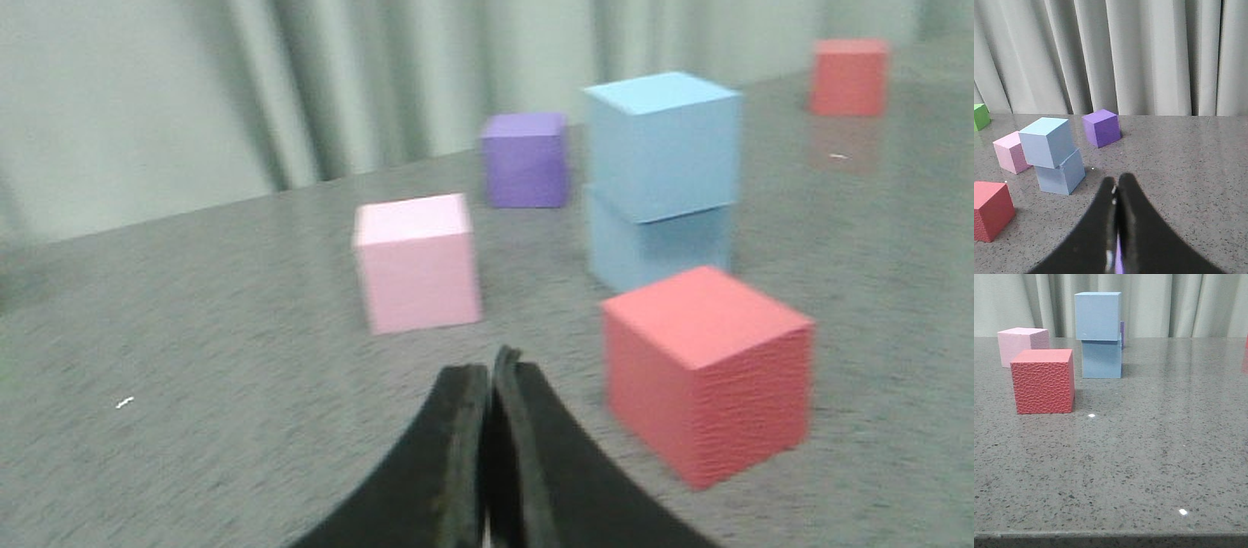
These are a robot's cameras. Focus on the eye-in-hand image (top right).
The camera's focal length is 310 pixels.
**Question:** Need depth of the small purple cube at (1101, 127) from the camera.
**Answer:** About 67.6 centimeters.

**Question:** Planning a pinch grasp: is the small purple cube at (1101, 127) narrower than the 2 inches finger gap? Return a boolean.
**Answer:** False

